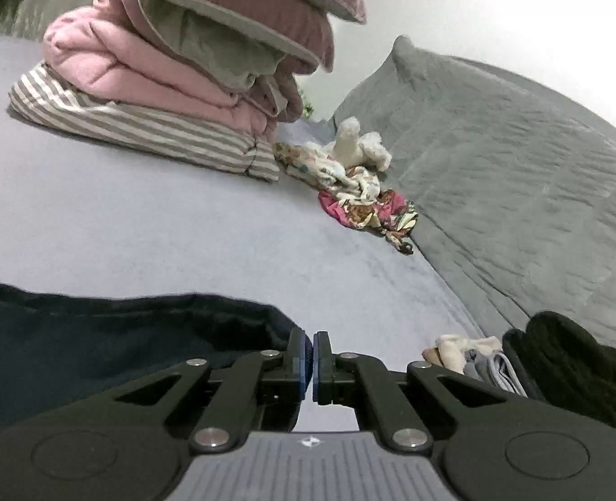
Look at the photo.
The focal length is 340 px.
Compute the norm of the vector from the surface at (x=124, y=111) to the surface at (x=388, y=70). 1261 mm
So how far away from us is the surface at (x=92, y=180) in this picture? 449 mm
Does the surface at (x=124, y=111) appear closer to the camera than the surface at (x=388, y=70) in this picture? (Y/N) Y
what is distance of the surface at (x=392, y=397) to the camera 75 mm
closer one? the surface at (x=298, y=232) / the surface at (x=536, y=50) The surface at (x=298, y=232)
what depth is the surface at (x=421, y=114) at 1134 mm
